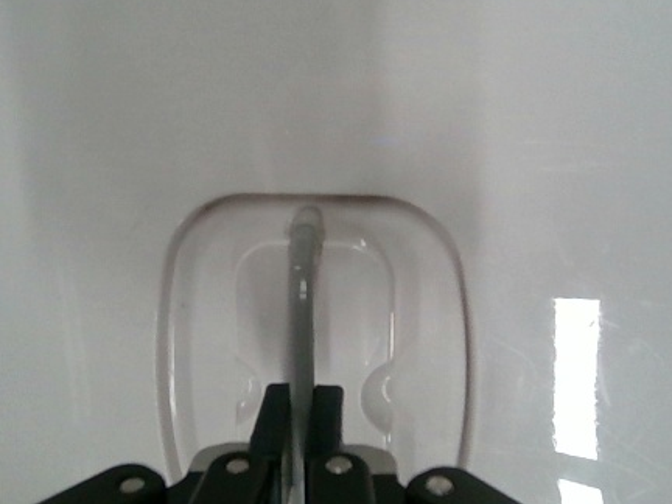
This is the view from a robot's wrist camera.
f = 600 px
### distance point (x=352, y=69) and the thin handle at (x=299, y=287)
Roughly 2.6 inches

### Where along the depth axis is point (x=503, y=234), counting from the camera?
Roughly 7.2 inches

### From where this photo was taken, how far away is the thin handle at (x=299, y=287)?
Roughly 7.1 inches

### How long would a straight line from point (x=503, y=234) to point (x=199, y=189) be?
Roughly 3.7 inches

### Measure the straight-line distance from point (x=129, y=495) to point (x=385, y=313).
Roughly 3.9 inches

